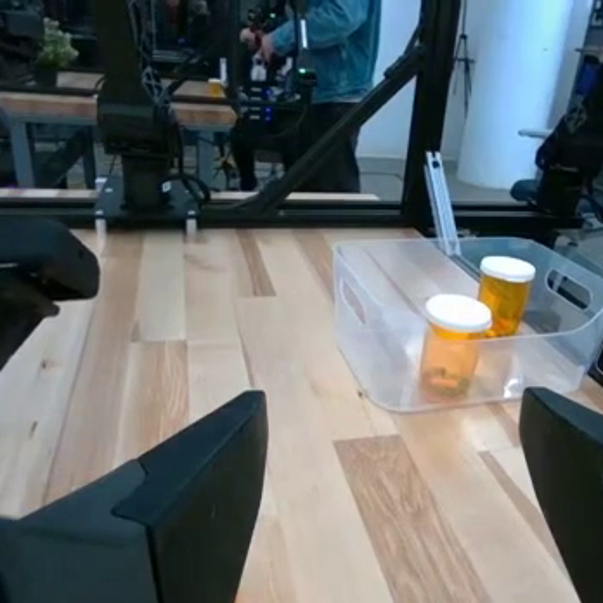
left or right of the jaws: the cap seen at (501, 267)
right
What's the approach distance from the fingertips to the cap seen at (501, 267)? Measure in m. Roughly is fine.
0.34 metres
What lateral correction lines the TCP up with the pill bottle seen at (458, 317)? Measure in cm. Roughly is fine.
6 centimetres to the right
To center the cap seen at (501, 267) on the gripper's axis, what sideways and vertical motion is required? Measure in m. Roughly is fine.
0.11 metres to the right, 0.06 metres down
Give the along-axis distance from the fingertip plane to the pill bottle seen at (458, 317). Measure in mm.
266 millimetres
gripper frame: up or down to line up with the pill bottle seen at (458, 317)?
down
